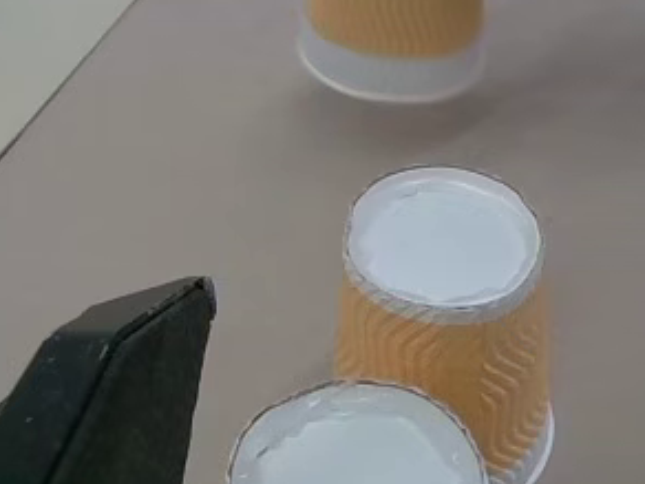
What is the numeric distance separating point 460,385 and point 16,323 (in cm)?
17.7

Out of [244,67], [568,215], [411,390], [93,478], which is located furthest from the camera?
[244,67]

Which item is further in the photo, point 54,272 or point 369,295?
point 54,272

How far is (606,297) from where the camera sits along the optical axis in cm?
30.2

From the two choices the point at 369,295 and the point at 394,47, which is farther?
the point at 394,47

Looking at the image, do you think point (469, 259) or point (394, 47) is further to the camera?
point (394, 47)

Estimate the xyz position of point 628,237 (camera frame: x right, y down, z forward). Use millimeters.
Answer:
(117, -2, 321)

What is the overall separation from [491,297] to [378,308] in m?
0.027

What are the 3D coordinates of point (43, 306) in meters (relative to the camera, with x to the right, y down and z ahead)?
(-0.099, 0.023, 0.326)

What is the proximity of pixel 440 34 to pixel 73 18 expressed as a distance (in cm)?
22.3

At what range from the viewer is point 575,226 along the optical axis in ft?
1.071

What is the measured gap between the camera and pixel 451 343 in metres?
0.206

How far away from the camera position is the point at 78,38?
458 mm

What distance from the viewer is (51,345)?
0.077m

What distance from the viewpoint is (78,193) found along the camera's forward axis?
1.214 ft

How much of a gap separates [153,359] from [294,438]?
9.4 cm

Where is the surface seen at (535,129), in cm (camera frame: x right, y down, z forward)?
(9.2, -4.9, 37.0)

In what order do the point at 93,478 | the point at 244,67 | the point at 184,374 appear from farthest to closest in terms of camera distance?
the point at 244,67, the point at 184,374, the point at 93,478

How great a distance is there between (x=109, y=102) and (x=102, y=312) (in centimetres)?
34.0

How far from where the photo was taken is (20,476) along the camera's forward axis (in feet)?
0.213

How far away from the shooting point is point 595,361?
0.927 ft

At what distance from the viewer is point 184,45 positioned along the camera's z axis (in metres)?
0.446

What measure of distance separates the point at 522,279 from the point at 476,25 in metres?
0.171
